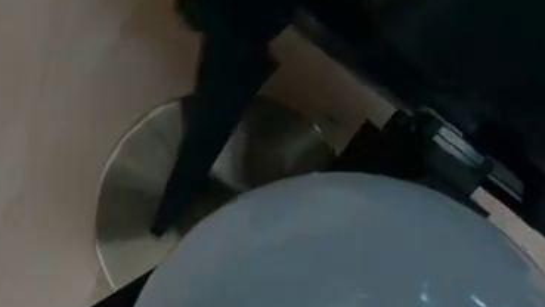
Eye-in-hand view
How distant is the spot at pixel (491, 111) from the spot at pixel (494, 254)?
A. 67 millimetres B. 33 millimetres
B.
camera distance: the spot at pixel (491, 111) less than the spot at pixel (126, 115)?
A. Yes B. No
A.
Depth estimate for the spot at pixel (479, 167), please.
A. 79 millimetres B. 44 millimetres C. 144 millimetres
C.
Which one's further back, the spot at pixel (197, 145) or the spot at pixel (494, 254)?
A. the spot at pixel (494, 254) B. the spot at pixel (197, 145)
B.
